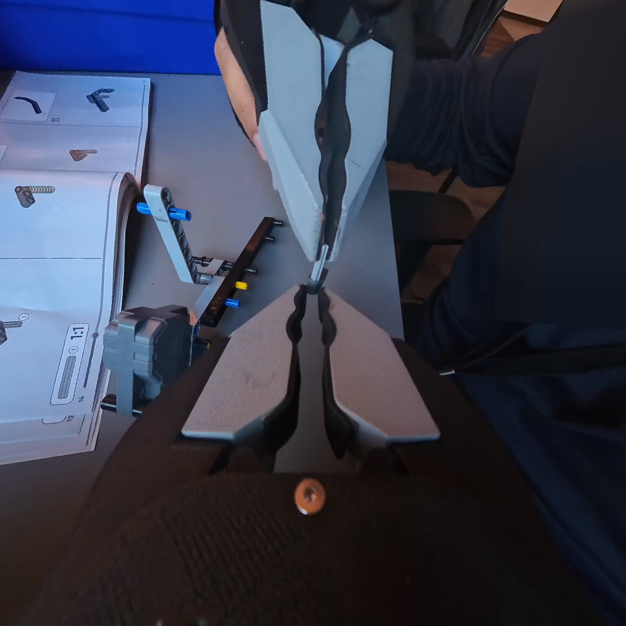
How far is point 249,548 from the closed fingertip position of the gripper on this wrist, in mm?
122

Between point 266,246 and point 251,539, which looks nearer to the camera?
point 251,539

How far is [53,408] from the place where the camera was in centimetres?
14.0

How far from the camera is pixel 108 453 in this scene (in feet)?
0.445

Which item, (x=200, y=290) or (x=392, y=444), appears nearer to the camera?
(x=392, y=444)

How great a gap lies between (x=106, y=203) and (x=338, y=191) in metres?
0.164

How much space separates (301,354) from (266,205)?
0.146 m

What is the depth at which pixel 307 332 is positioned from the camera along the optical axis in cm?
18.6

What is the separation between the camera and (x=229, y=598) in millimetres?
39

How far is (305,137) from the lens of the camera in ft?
0.370

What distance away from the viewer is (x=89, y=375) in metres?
0.150

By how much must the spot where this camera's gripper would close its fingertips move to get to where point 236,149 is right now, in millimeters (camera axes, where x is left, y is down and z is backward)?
(79, -155, -120)

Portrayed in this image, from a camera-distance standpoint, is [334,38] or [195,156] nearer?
[334,38]

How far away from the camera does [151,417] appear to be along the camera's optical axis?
68 mm

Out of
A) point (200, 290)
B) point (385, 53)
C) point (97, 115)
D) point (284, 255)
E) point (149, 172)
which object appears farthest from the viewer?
point (97, 115)

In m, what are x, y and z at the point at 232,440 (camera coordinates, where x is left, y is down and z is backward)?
(0.019, 0.031, -0.063)

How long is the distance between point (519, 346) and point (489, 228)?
111 mm

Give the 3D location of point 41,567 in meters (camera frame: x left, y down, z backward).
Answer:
(0.117, 0.110, -0.113)

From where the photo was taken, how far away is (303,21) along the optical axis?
0.395 ft

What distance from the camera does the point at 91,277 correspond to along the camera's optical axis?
16.8 centimetres

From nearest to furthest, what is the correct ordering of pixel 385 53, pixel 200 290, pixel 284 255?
pixel 385 53 < pixel 200 290 < pixel 284 255

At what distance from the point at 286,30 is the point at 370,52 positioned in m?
0.040

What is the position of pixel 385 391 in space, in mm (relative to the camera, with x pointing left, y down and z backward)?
(-21, 23, -75)

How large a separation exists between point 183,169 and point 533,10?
5110 mm

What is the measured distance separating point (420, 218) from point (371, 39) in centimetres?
28.5

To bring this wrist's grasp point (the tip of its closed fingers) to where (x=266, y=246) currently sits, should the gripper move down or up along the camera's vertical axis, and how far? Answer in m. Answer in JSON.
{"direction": "up", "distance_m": 0.040}

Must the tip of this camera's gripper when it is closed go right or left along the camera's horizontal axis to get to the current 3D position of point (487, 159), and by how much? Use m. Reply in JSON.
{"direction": "right", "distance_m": 0.188}
